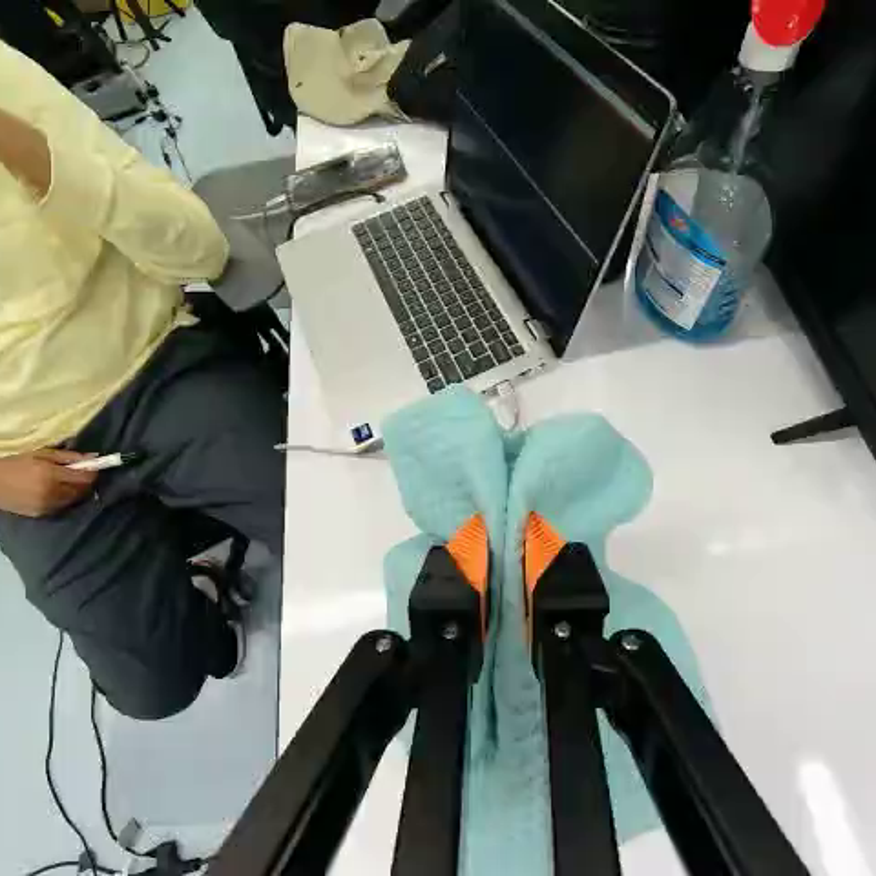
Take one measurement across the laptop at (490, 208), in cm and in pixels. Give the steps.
True size ~ 36.3 cm
Edges: (334, 417), (611, 48)
Size in the image = sqrt((611 - 334)**2 + (417 - 48)**2) = 461 px
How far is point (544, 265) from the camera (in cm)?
41.5
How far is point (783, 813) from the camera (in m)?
0.278
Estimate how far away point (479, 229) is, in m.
0.510
